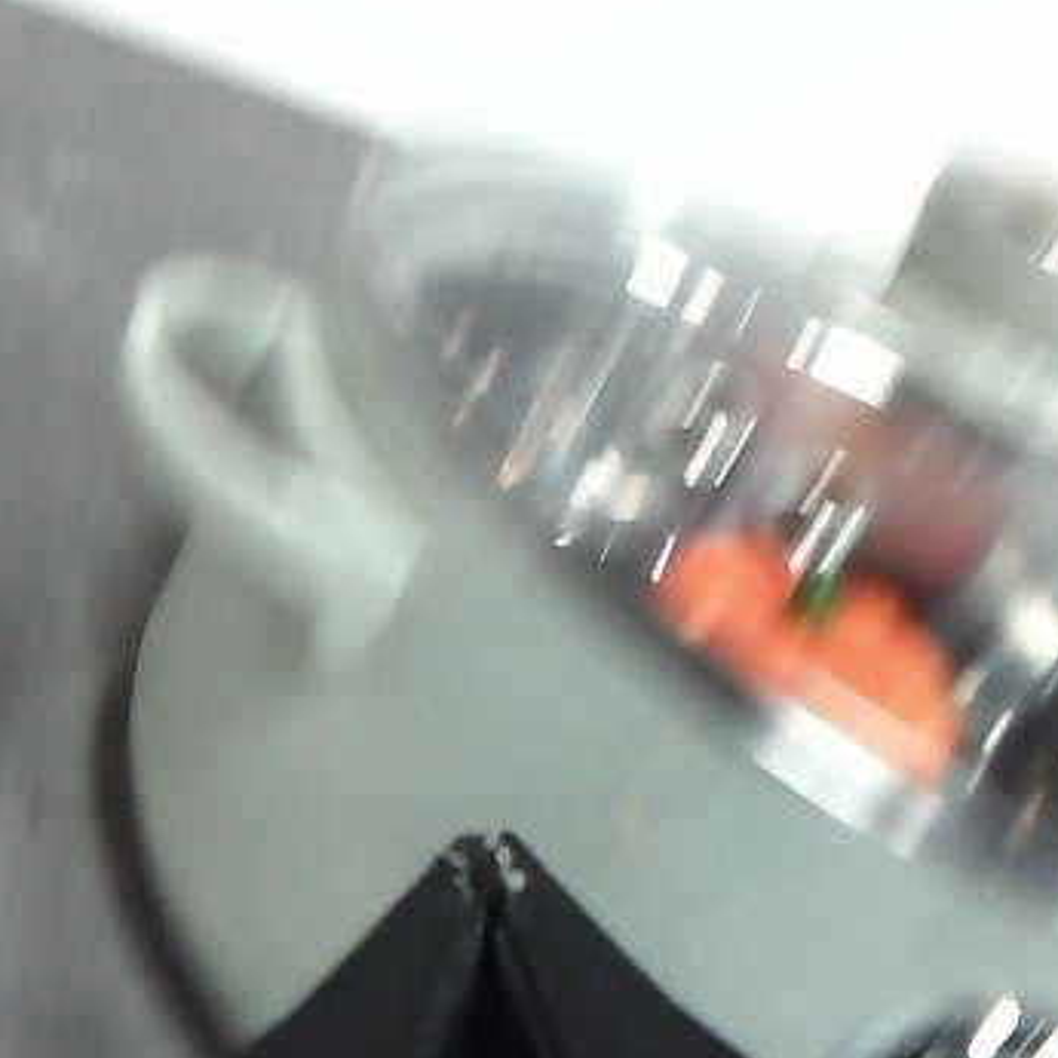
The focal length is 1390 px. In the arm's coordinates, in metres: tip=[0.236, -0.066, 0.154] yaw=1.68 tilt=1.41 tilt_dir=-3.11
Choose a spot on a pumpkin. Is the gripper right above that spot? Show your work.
Pumpkin: pixel (808, 633)
Spot straight below the gripper: below the picture
Gap right in the picture ~ 0.099 m
Gap up in the picture ~ 0.171 m
Picture right, in the arm's axes = (cos(yaw), sin(yaw)) = (cos(1.68), sin(1.68)) = (-0.109, 0.994)
Picture up, in the arm's axes = (-sin(yaw), cos(yaw)) = (-0.994, -0.109)
Move = gap right * picture right + gap up * picture up = 0.099 * (-0.109, 0.994) + 0.171 * (-0.994, -0.109) = (-0.181, 0.080) m
New position = tip + move = (0.236, -0.066) + (-0.181, 0.080) = (0.055, 0.014) m
Length of the move = sqrt((-0.181)**2 + 0.080**2) = 0.198 m
Lined up (within 0.02 m)? 0.198 >= 0.02, so no
